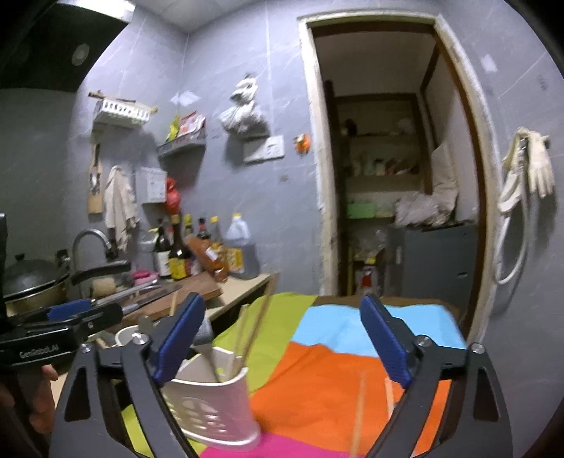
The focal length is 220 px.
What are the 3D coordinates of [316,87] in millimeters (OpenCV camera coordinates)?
(147, -589, 711)

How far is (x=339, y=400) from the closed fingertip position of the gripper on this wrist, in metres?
0.233

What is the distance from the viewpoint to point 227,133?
0.868 m

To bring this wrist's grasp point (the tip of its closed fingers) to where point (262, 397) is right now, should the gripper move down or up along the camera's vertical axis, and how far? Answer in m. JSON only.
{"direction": "down", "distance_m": 0.199}

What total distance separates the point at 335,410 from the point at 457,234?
1.125 metres

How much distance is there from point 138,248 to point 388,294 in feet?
5.030

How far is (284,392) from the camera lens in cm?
25.8

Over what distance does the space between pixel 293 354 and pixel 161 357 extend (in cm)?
33.1

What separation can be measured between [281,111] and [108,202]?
779 millimetres

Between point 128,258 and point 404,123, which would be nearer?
point 128,258

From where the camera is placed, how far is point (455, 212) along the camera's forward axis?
117.0 centimetres

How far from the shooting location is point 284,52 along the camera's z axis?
719 mm

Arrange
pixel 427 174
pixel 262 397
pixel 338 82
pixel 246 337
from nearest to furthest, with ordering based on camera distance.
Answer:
pixel 262 397 < pixel 246 337 < pixel 427 174 < pixel 338 82

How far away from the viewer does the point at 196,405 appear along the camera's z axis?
0.148m

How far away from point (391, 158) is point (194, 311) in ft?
6.952

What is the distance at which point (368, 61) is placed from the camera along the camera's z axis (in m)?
1.392

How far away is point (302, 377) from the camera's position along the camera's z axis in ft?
0.938

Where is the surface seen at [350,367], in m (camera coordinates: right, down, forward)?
(0.116, 0.216, 0.295)

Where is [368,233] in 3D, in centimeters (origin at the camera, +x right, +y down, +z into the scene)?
(81.3, -2.3, 187.5)

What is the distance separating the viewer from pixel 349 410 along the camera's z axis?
20.7 centimetres

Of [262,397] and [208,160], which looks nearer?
[262,397]

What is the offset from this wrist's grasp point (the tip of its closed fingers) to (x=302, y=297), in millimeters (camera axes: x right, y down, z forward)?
(63, 136, 460)

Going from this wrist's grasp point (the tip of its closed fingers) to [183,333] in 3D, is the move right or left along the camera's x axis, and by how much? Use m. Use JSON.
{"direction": "left", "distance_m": 0.045}

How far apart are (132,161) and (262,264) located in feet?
2.478

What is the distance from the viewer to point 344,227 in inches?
63.23

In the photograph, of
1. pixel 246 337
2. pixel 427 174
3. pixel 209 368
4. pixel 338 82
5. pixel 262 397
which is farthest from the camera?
pixel 338 82

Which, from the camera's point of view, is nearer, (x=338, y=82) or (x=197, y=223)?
(x=197, y=223)
